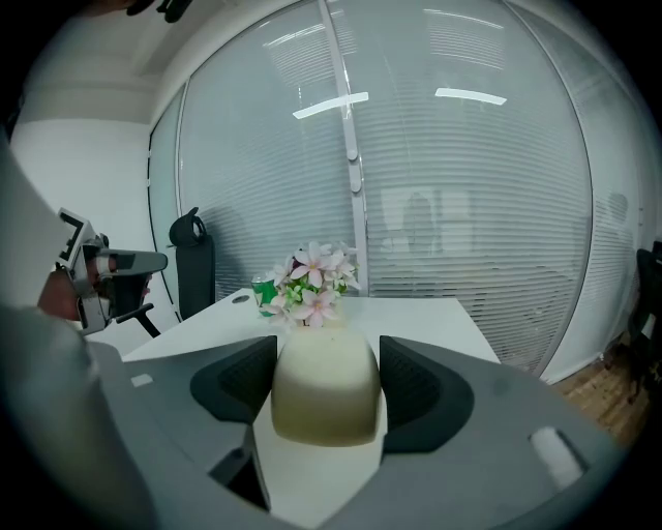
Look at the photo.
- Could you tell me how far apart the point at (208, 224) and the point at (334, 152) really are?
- Straight line: 73.8 centimeters.
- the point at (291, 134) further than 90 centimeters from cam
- no
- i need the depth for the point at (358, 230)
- About 46.6 centimeters.
